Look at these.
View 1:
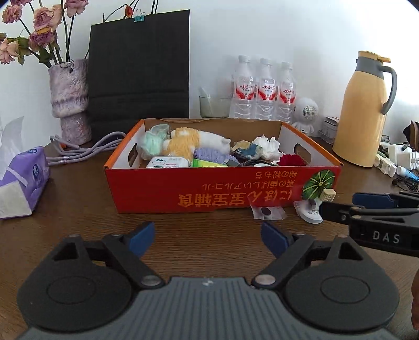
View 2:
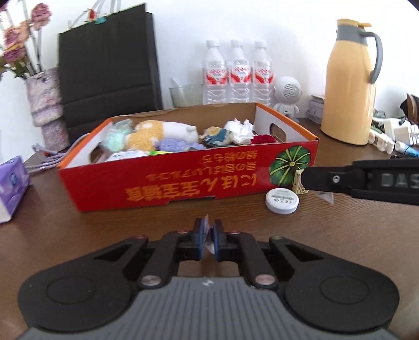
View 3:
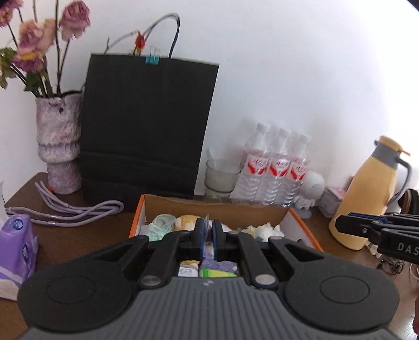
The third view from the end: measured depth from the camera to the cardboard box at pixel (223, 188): 24 cm.
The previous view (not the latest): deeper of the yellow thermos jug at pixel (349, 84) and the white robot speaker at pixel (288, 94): The white robot speaker.
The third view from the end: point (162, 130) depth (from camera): 35 cm.
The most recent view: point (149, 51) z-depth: 36 cm.
